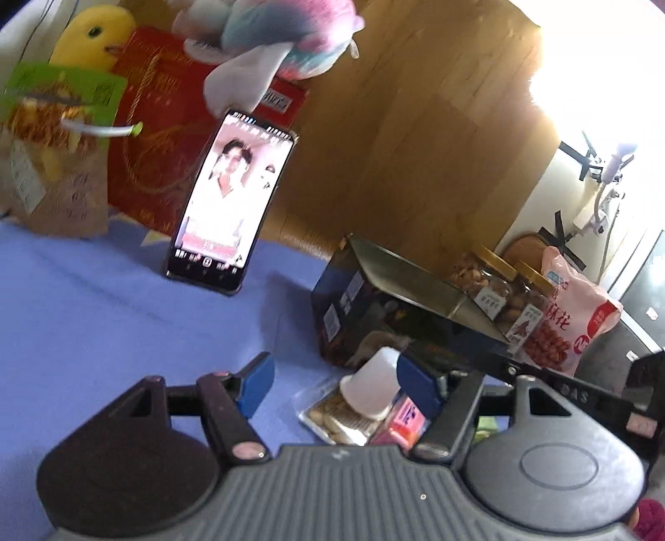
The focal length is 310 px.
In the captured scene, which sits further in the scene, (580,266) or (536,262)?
(580,266)

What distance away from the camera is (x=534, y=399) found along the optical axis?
0.076 meters

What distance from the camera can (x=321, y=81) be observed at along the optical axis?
1.136ft

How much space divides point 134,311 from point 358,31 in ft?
1.365

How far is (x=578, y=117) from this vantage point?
392mm

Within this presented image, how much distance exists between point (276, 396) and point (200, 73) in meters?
0.291

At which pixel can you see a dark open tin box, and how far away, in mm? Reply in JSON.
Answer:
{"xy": [374, 308], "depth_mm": 251}

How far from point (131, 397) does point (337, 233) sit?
412 mm

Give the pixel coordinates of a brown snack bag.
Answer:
(53, 166)

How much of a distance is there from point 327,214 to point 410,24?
31.6 cm

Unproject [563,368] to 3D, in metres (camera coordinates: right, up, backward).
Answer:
(0.472, -0.175, -0.511)

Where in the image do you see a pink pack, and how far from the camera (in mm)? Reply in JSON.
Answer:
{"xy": [401, 422], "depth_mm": 196}

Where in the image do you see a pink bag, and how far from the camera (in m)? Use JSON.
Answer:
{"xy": [577, 316], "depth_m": 0.478}

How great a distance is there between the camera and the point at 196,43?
0.664ft

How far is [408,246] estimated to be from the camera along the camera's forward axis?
19.61 inches

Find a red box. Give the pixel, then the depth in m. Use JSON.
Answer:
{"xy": [166, 137], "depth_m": 0.243}

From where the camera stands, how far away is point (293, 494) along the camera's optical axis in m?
0.047

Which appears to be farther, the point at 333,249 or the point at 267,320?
the point at 333,249

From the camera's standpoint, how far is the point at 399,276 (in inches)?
14.88

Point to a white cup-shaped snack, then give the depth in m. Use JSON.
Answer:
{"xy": [369, 387], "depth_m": 0.221}

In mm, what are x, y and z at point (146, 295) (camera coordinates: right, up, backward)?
(-151, -7, -208)

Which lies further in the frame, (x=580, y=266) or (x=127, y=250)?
(x=580, y=266)

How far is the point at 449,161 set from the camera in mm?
424
